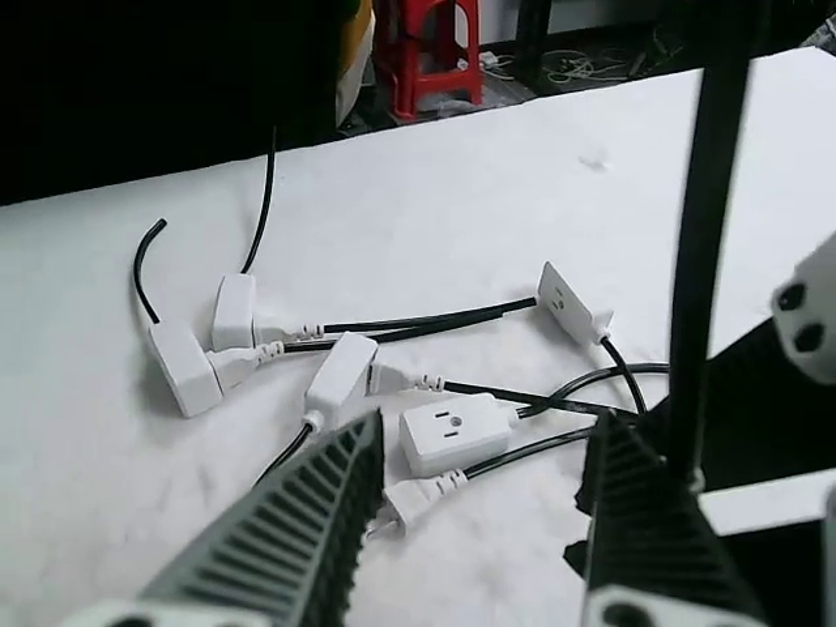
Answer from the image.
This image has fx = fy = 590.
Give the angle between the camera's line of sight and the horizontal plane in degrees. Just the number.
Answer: 45
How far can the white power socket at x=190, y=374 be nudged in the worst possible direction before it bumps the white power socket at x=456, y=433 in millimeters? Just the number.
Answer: 95
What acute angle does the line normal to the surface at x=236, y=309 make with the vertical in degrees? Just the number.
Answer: 6
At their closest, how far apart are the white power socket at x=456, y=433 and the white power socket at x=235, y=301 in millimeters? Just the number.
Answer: 93
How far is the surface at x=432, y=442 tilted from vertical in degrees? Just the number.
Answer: 87
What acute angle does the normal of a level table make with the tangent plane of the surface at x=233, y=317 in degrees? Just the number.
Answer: 85
